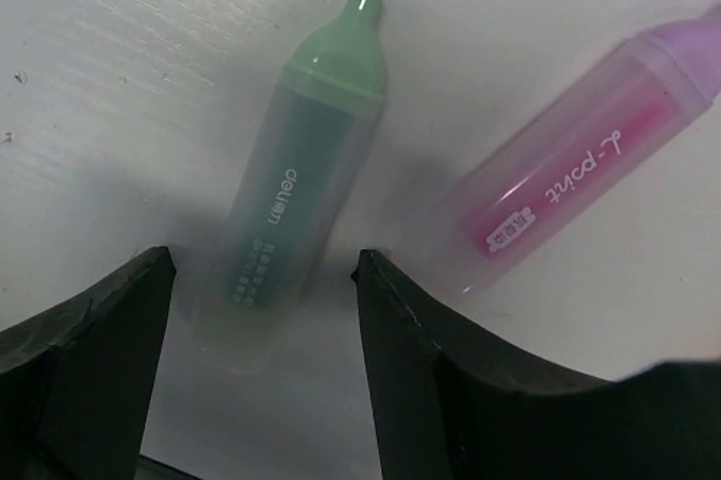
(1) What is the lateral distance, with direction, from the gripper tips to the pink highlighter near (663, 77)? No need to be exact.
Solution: 9 centimeters right
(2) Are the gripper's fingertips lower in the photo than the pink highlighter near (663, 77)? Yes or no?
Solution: yes
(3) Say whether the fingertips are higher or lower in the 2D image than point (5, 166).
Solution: lower
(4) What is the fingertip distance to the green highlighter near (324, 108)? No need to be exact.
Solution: 4 centimeters
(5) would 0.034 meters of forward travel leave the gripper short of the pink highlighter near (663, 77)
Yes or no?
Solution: no
